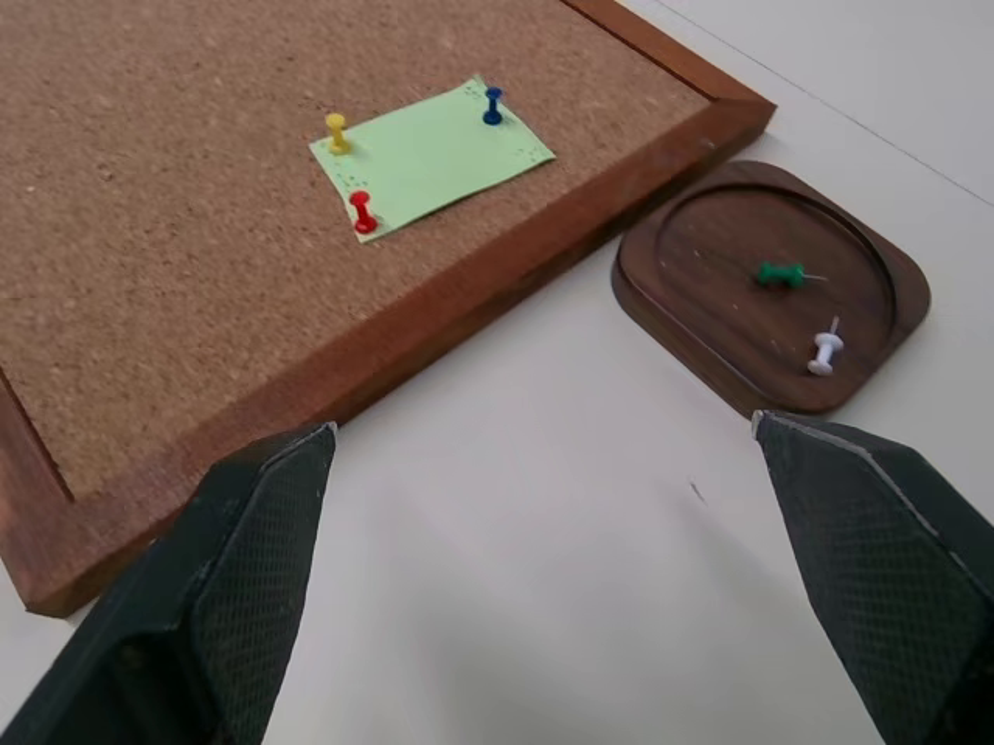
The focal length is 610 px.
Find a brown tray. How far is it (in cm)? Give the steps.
Position in the image: (732, 326)
Opposite edges: (670, 199), (870, 376)
Span in the image = √((870 - 670)² + (376 - 199)²) = 267 px
Real span ≈ 8.9 cm
Depth = focal length × real span / span in the image = 610 × 8.9 / 267 = 20.3 cm
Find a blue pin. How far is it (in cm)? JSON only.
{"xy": [493, 104], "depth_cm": 23.0}
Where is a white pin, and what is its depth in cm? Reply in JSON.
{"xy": [823, 353], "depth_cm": 19.0}
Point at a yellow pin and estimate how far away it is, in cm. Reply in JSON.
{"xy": [336, 129], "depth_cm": 21.4}
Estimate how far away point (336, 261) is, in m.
0.20
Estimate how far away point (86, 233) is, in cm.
19.5
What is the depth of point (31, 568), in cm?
14.3
